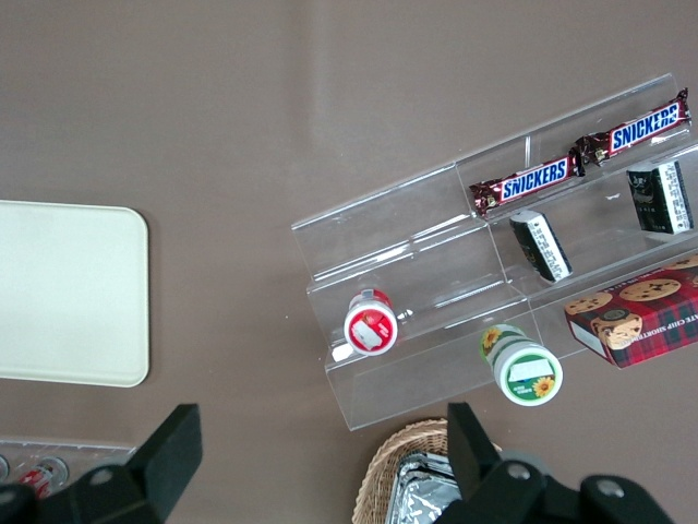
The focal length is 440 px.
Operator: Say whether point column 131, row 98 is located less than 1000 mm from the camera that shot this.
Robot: Yes
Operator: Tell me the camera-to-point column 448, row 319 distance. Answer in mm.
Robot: 581
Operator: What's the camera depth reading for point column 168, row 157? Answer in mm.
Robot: 577
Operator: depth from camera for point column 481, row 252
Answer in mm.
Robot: 576
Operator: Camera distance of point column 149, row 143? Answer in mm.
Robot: 576
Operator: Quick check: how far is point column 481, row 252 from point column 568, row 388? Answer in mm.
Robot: 221
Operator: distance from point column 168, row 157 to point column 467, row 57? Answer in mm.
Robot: 406
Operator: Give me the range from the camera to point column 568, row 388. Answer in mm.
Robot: 592
